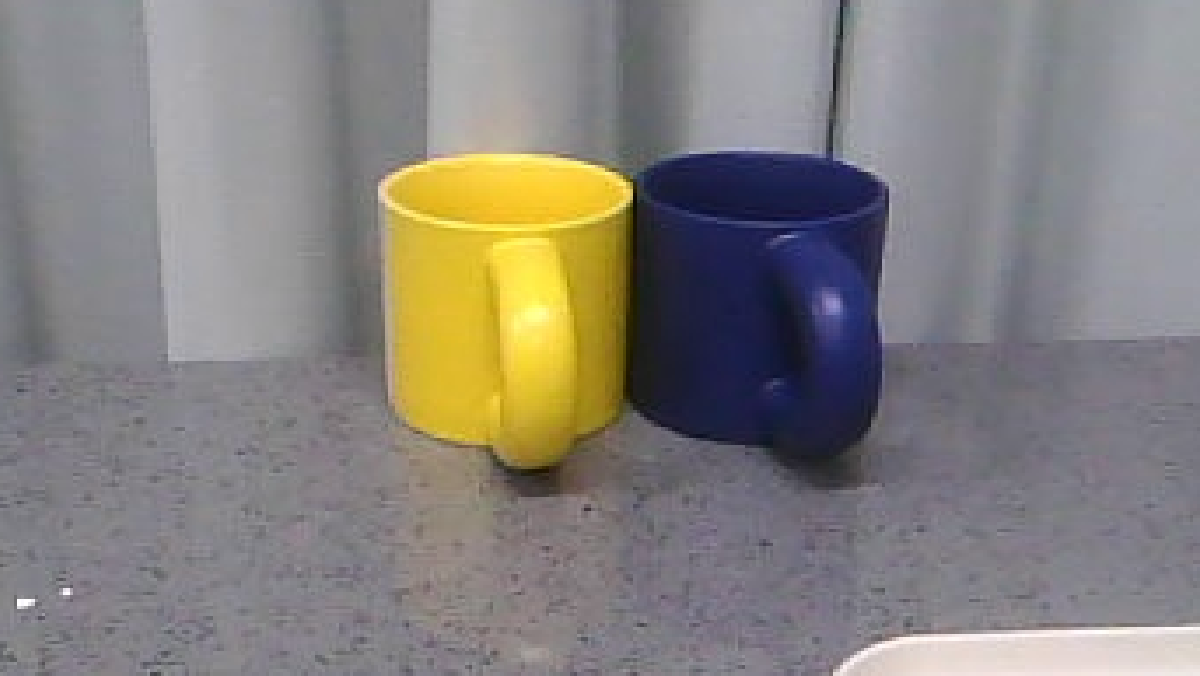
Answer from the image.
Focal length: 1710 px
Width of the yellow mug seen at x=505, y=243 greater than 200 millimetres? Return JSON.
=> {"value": false}
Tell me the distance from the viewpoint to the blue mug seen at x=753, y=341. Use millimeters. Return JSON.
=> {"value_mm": 584}
